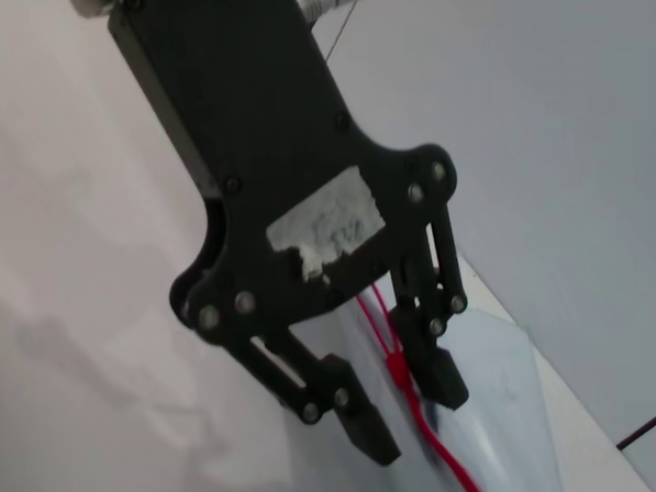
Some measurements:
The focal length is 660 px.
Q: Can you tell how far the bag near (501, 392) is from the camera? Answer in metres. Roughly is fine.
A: 0.43 metres.
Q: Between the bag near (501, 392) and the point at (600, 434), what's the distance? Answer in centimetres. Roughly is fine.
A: 8 centimetres.
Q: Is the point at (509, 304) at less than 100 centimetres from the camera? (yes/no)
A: Yes.
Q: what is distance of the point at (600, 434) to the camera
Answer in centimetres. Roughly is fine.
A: 45 centimetres.
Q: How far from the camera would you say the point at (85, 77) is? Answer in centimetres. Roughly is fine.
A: 45 centimetres.
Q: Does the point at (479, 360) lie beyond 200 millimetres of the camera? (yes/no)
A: Yes.
